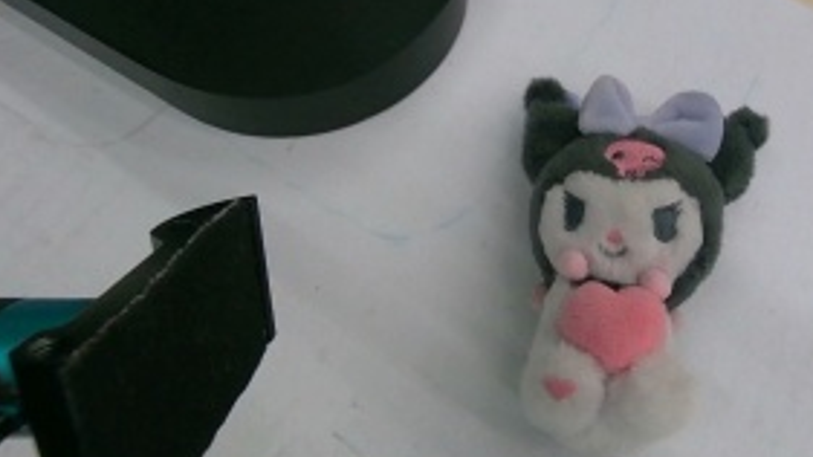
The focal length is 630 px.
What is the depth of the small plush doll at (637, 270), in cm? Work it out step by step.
Physical size ~ 10.6 cm
Opposite edges: (629, 446), (645, 116)
Size in the image = sqrt((645 - 629)**2 + (446 - 116)**2) = 330 px
Distance = focal length * physical size / size in the image = 630 * 10.6 / 330 = 20.2 cm
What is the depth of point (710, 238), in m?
0.194
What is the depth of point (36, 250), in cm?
23.2
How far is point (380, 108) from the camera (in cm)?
25.8
